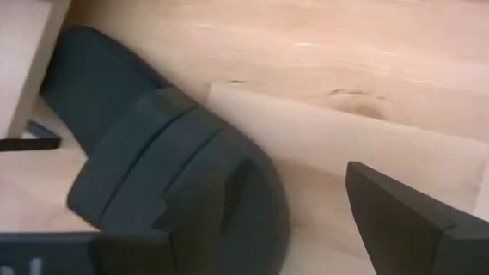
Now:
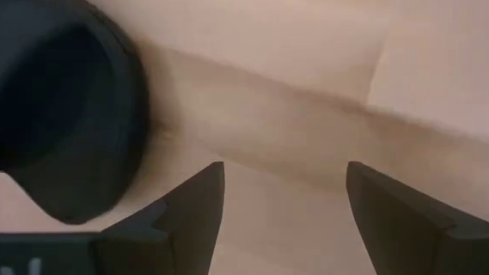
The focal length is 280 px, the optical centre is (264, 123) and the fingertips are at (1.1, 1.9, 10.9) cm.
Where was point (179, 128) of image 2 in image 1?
[304, 226]
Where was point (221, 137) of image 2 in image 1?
[341, 235]
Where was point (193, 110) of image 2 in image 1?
[316, 212]
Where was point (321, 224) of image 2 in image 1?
out of view
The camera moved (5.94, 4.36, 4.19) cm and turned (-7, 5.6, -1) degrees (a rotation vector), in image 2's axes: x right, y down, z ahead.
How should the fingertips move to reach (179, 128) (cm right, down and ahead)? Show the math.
In image 1: (304, 226)
Lens distortion: small
With the camera's turn undone = (304, 226) rotated by (7, -5.6, 1) degrees = (274, 188)
Disparity in x = 274 − 179 = 95 px
Pixels from centre = 274 − 264 = 10 px
Depth = (focal length × move right − pixels from centre × move ahead) / disparity = (280 × 5.94 − 10 × 4.19) / 95 = (1663.2 − 41.9) / 95 = 1621.3 / 95 = 17.1 cm
Right of the camera = (x − centre x) × depth / focal length = (179 − 264) × 17.1 / 280 = -5.2 cm
Down from the camera = (y − centre y) × depth / focal length = (128 − 123) × 17.1 / 280 = 0.3 cm
From the fingertips = (right, down, depth) − fingertips = (-5.2, 0.3, 17.1) − (1.1, 1.9, 10.9) = (-6.3, -1.6, 6.2) cm
If I closed now, would that point be between the fingertips? no
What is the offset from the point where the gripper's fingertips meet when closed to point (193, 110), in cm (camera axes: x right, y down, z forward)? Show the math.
In image 1: (316, 212)
Lens distortion: small
With the camera's turn undone = (316, 212) rotated by (7, -5.6, 1) degrees = (286, 175)
Disparity in x = 286 − 193 = 93 px
Pixels from centre = 286 − 264 = 22 px
Depth = (focal length × move right − pixels from centre × move ahead) / disparity = (280 × 5.94 − 22 × 4.19) / 93 = (1663.2 − 92.18) / 93 = 1571.02 / 93 = 16.9 cm
Right of the camera = (x − centre x) × depth / focal length = (193 − 264) × 16.9 / 280 = -4.3 cm
Down from the camera = (y − centre y) × depth / focal length = (110 − 123) × 16.9 / 280 = -0.8 cm
From the fingertips = (right, down, depth) − fingertips = (-4.3, -0.8, 16.9) − (1.1, 1.9, 10.9) = (-5.4, -2.7, 6.0) cm
If I closed now, would that point be between the fingertips? no
